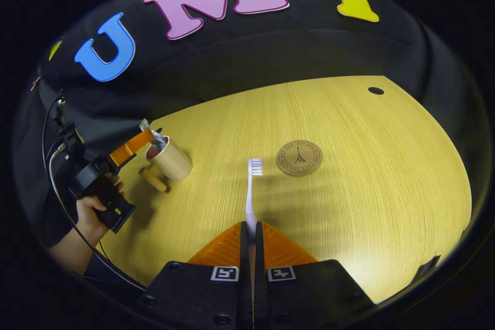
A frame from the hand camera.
Would the test x < width / 2 evaluate to true for the beige cup?
Yes
If the camera had to dodge the beige cup, which way should it dodge, left or right?
Right
